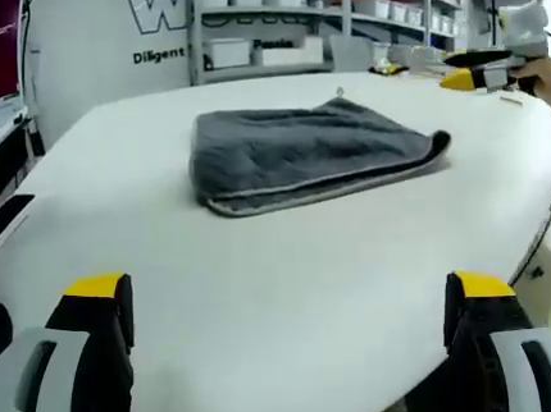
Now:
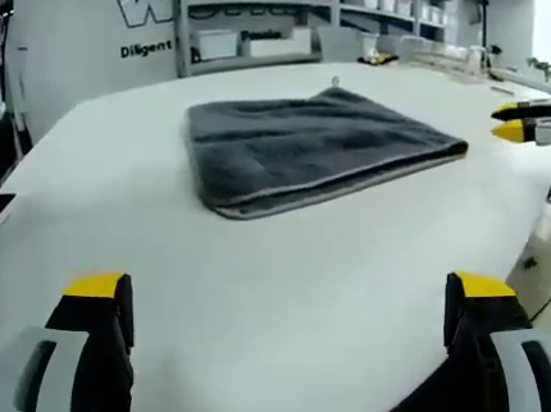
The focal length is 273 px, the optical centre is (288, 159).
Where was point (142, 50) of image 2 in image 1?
[155, 56]
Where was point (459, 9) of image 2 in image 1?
[469, 18]
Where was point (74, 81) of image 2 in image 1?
[87, 85]
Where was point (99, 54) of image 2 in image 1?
[112, 59]
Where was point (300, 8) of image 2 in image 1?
[312, 17]
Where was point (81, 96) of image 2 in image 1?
[93, 101]
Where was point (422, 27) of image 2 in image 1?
[432, 37]
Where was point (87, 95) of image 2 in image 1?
[100, 99]
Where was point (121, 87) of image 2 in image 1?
[133, 93]
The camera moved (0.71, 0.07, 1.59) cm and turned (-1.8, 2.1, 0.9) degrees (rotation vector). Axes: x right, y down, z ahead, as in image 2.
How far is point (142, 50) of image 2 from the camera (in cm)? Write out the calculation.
Match in image 1: (155, 56)
Lens distortion: too large to triangulate
Depth by eye ~ 223.1 cm
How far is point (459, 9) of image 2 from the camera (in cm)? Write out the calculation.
Match in image 1: (469, 18)
Lens distortion: too large to triangulate
Depth by eye ~ 393.7 cm
